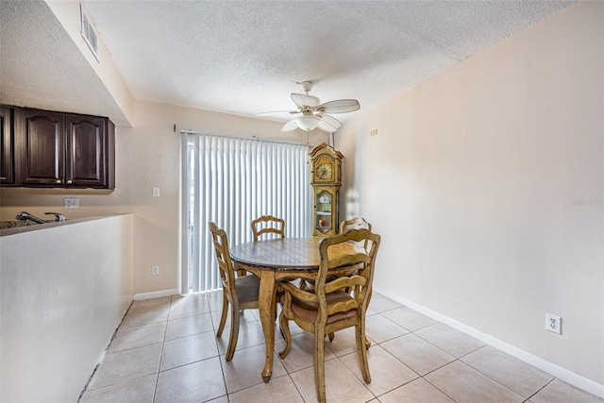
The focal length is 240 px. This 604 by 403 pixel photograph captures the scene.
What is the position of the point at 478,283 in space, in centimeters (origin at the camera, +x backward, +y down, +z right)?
(-217, 73, 156)

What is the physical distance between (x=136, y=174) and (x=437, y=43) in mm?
3434

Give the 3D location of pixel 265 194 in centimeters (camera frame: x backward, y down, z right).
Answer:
(-364, -10, -54)

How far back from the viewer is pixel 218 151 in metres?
3.38

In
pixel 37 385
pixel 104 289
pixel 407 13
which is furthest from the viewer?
pixel 104 289

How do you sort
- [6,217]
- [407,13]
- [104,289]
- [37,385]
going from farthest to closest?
[6,217] → [104,289] → [407,13] → [37,385]

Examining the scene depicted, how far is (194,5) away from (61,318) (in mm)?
1975

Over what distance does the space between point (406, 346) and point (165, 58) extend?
10.6 feet

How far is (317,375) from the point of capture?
4.89 feet

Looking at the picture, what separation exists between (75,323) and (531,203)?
314 cm

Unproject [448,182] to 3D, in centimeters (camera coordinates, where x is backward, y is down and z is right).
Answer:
(-240, -18, 144)

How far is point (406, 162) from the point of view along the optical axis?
2863 millimetres

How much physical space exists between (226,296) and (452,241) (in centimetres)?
217

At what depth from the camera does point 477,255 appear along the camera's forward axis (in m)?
2.17

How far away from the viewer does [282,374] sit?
5.65ft

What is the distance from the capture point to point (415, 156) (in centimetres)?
274

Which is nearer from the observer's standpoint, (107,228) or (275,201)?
(107,228)

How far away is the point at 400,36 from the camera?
1897 millimetres

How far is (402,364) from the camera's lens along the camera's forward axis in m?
1.82

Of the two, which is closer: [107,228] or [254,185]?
[107,228]

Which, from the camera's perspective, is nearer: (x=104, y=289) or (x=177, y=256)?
(x=104, y=289)

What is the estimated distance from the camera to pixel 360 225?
2.71 meters

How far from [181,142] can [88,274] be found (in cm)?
203
